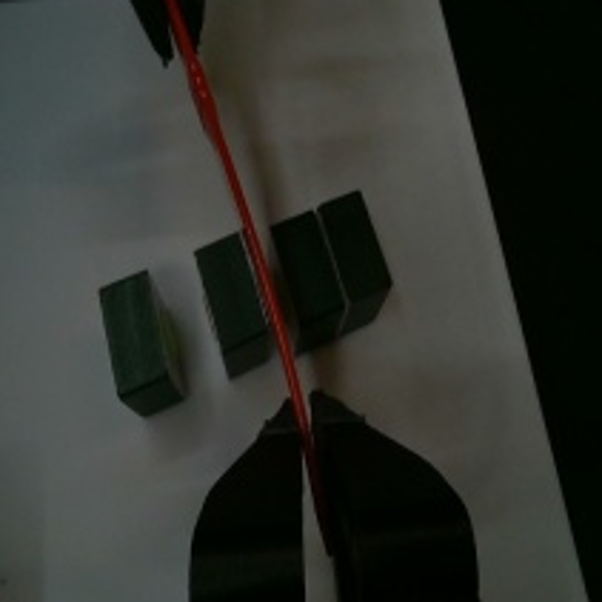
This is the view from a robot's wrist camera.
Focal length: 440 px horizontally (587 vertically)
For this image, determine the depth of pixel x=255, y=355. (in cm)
18.5cm.
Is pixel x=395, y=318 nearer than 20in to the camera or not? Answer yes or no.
Yes.
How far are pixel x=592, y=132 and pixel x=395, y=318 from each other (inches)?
5.8in.
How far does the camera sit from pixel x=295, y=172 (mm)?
229mm.
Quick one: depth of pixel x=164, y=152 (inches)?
9.0in.
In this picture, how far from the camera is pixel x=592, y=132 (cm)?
25.2cm.
